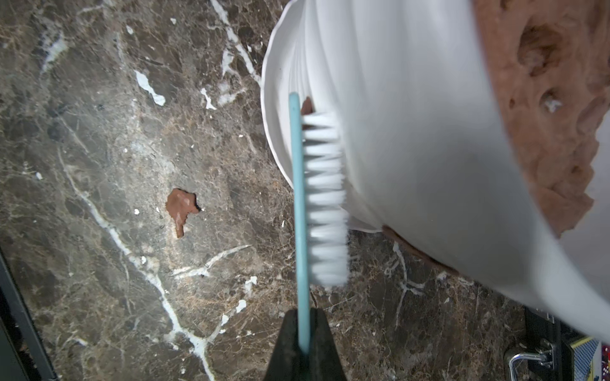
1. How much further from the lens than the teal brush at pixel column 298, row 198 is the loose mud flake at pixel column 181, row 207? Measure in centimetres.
11 cm
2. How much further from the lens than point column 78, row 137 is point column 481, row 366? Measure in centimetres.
10 cm
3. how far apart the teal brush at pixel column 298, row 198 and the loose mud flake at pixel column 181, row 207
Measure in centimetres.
15 cm
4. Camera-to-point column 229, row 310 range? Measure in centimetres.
20 cm
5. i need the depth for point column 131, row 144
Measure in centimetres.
18 cm
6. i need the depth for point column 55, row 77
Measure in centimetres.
17 cm
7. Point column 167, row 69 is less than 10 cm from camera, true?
no
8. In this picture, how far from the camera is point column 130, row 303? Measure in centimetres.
19 cm
